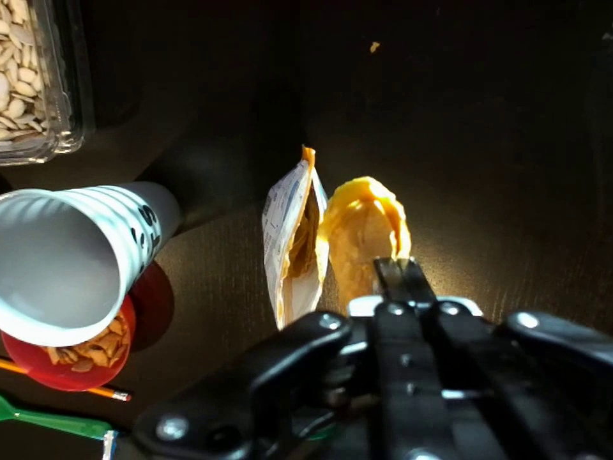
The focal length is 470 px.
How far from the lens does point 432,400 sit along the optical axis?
8.4cm

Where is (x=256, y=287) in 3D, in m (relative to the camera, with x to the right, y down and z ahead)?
(-0.050, 0.057, 0.464)

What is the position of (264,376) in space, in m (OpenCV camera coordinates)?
(-0.009, 0.031, 0.099)

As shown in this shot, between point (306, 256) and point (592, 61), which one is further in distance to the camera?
point (592, 61)

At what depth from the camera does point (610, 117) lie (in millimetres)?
412

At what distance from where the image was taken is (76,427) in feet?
1.646

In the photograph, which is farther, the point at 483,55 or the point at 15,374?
the point at 15,374

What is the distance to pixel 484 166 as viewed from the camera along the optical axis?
1.397 feet

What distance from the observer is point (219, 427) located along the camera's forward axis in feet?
0.285

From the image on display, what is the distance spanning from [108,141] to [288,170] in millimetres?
169

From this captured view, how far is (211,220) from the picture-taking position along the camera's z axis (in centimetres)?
45.0

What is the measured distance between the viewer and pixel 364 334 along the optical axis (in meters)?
0.124

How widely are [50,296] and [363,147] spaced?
0.279m

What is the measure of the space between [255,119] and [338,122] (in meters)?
0.075

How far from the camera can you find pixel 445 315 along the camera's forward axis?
12.3 cm

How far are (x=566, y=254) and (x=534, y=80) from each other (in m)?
0.166

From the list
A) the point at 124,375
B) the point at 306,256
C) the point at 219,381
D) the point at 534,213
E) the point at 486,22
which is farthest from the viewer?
the point at 124,375
